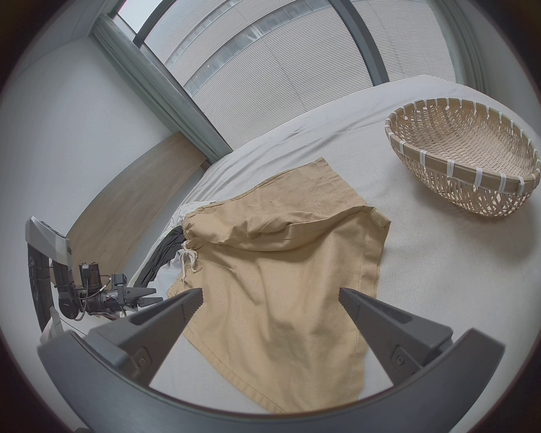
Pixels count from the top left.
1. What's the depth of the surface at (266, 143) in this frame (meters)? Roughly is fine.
Roughly 0.75 m.
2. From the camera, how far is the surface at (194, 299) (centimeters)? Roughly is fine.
Roughly 8 cm.
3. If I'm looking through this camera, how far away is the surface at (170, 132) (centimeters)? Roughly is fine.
Roughly 110 cm.
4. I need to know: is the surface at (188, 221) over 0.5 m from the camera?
No.
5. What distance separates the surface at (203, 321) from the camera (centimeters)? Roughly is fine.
Roughly 23 cm.
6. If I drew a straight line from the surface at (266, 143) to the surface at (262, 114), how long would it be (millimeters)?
Roughly 505 mm.
